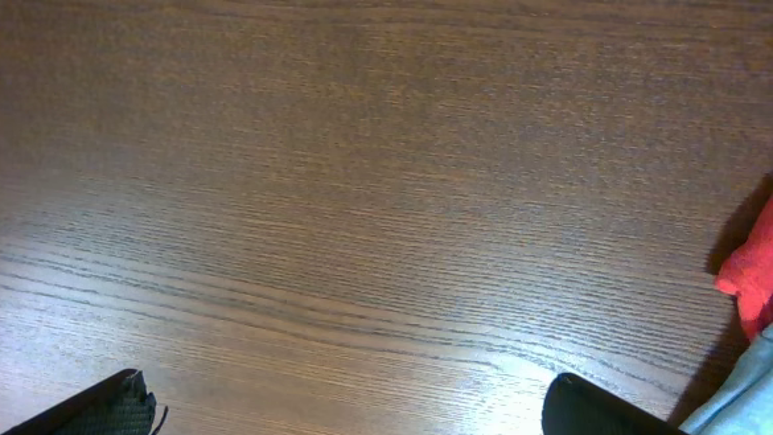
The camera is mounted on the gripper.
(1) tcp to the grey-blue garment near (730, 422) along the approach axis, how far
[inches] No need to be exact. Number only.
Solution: 3
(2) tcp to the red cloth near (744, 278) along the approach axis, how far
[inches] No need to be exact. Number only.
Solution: 4
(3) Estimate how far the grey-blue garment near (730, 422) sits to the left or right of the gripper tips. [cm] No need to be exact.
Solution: right: 19
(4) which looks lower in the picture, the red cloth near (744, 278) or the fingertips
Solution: The fingertips.
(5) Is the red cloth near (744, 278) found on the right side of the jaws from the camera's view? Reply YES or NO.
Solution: YES.
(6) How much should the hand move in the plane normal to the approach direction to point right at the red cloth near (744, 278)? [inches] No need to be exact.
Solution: right: 7, down: 1
